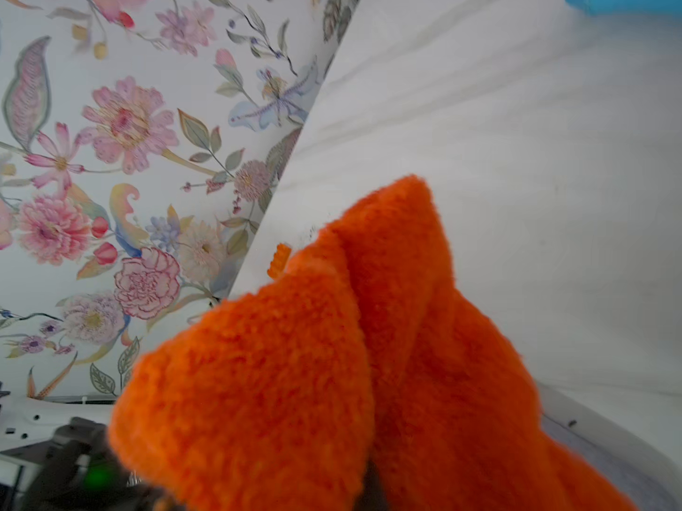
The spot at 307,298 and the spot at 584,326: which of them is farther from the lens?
That would be the spot at 584,326.
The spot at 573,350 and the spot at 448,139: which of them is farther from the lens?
That would be the spot at 448,139.
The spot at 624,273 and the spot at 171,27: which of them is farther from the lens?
That would be the spot at 171,27.
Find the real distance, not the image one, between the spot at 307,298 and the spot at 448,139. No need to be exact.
roughly 41 centimeters
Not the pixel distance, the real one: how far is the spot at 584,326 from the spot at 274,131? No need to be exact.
The distance is about 65 centimeters.
